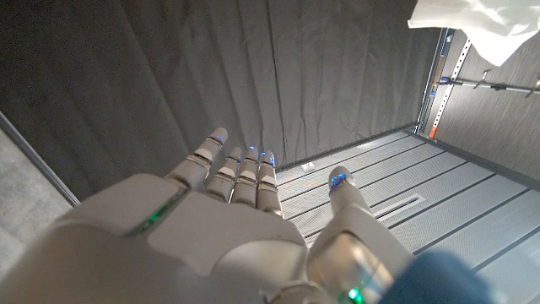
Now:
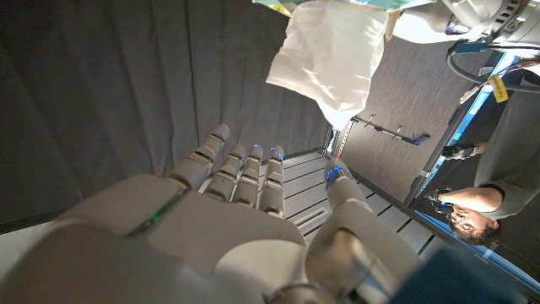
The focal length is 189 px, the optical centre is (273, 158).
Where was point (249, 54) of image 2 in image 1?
[326, 35]
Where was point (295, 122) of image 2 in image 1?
[380, 98]
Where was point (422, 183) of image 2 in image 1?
out of view
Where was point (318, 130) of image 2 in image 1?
[409, 103]
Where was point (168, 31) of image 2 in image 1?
[254, 36]
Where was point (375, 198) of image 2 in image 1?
[497, 179]
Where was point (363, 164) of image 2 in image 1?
[473, 138]
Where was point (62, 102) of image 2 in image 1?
[189, 114]
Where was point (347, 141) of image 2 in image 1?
[445, 112]
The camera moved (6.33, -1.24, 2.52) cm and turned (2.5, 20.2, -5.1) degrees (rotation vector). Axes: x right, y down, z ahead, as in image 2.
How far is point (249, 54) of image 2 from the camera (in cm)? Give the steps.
Match in image 1: (326, 35)
Lens distortion: small, but non-square pixels can throw off triangulation
Estimated depth ≈ 68.6 cm
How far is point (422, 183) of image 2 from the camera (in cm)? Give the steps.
Match in image 1: out of view, so can't triangulate
Estimated depth ≈ 183.4 cm
